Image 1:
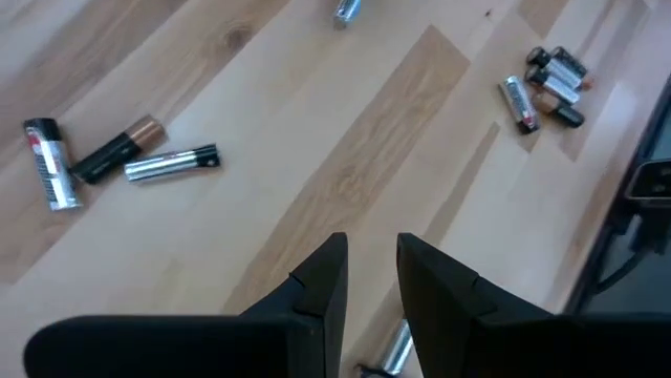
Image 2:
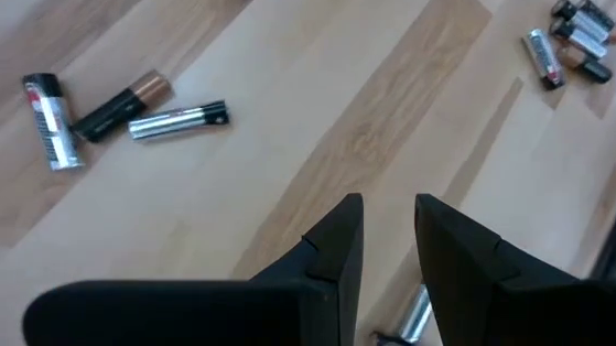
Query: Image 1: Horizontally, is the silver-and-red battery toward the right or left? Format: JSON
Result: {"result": "left"}
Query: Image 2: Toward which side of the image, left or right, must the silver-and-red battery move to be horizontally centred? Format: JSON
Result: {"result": "right"}
